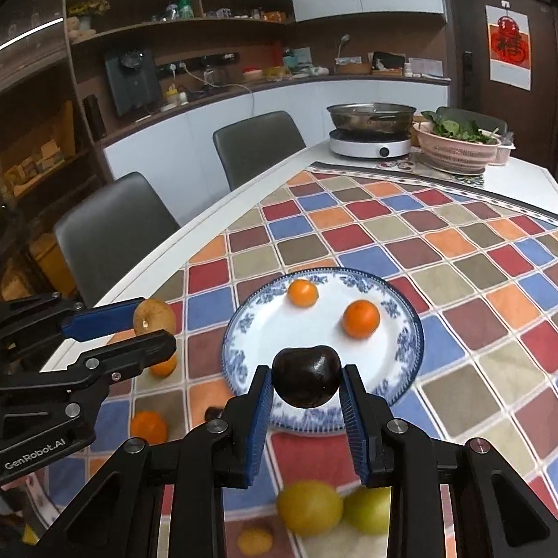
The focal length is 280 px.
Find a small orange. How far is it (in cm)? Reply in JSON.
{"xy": [361, 318], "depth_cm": 28.5}
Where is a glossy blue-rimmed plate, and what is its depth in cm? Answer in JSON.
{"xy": [267, 324], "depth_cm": 33.1}
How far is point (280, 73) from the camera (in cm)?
152.8
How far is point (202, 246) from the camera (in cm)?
48.6
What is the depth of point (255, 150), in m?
0.863
